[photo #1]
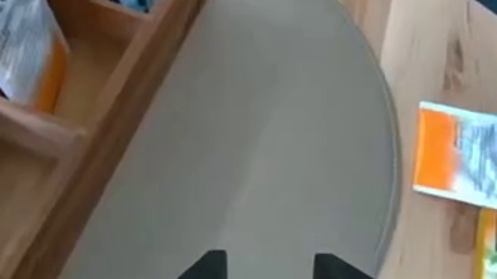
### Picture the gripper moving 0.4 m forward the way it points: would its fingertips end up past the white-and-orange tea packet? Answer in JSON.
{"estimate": true}

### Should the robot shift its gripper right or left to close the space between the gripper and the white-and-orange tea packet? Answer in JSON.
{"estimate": "right"}

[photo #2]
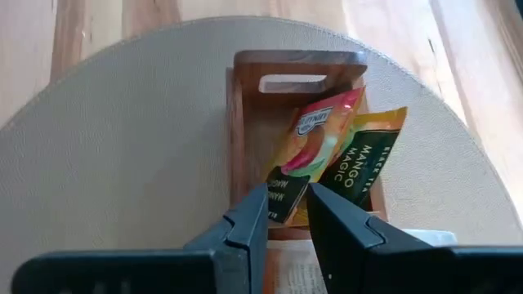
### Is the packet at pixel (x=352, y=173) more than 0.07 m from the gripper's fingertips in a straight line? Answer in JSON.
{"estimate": false}

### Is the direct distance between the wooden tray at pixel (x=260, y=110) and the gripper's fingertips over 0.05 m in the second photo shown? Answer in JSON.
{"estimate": true}

